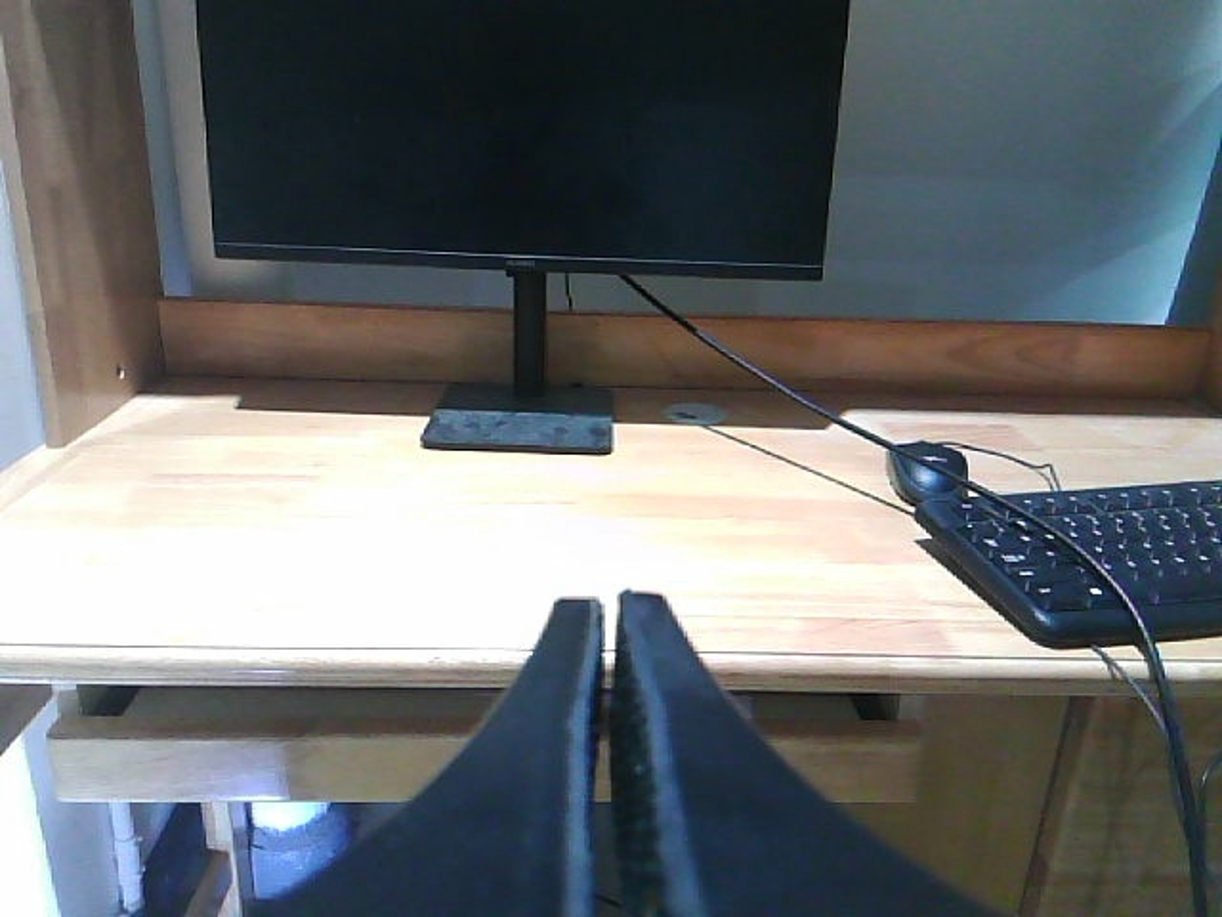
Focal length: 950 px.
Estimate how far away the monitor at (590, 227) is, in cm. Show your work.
True size ~ 53.7 cm
Endpoints: (212, 227), (827, 227)
Apparent size = 827 - 212 = 615 px
Distance = focal length * true size / apparent size = 950 * 53.7 / 615 = 83.0 cm
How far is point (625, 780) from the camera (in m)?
0.10
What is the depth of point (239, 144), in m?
0.81
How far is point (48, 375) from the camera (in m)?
0.79
